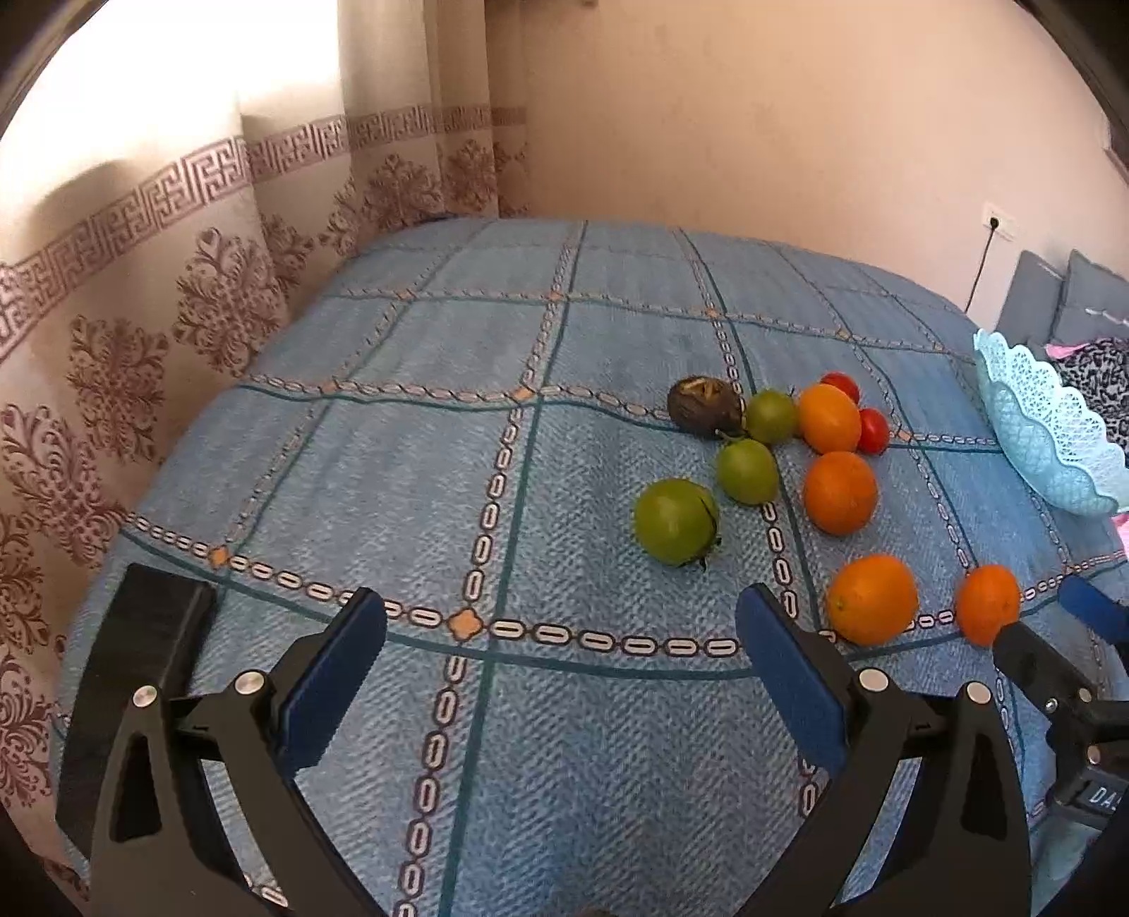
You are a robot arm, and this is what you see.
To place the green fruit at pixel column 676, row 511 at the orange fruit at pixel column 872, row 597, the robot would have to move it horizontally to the right in the image.
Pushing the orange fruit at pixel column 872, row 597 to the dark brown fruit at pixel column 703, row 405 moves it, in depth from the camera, farther
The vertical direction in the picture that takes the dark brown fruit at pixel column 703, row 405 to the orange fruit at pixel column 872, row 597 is down.
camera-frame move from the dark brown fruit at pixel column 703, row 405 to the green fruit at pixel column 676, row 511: 31mm to the left, 46mm down and 58mm back
